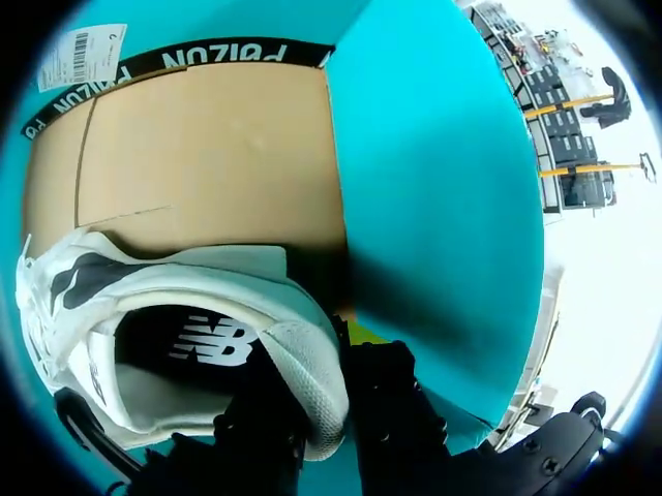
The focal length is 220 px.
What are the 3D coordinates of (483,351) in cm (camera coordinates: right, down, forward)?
(6.8, 4.9, 7.3)

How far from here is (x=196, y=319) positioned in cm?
9.8

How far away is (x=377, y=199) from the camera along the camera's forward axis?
0.141 m

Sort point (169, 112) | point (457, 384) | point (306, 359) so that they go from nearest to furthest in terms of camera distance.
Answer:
1. point (306, 359)
2. point (457, 384)
3. point (169, 112)

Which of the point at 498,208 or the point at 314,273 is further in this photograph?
the point at 314,273

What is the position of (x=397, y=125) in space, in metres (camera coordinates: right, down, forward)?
(0.037, -0.068, 0.109)

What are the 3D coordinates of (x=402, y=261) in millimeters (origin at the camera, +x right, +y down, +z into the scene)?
(42, 11, 126)

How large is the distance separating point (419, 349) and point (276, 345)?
96mm

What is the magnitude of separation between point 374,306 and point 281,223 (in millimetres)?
95

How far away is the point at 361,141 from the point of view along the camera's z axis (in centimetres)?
14.4

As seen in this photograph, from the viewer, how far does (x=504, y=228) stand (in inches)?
2.57

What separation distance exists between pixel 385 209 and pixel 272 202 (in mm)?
84

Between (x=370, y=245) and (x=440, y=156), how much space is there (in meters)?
0.082

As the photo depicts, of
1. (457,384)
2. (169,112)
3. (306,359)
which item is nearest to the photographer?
(306,359)

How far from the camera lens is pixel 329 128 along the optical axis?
6.96 inches

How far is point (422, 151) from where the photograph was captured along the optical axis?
0.097 meters

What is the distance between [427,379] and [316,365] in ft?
0.305

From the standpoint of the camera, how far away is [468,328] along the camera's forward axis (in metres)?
0.083

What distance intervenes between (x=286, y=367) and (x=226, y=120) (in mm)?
177

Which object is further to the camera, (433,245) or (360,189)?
(360,189)

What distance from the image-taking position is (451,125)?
0.254 feet

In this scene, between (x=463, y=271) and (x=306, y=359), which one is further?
(x=463, y=271)

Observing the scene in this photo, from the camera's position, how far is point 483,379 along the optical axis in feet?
0.232
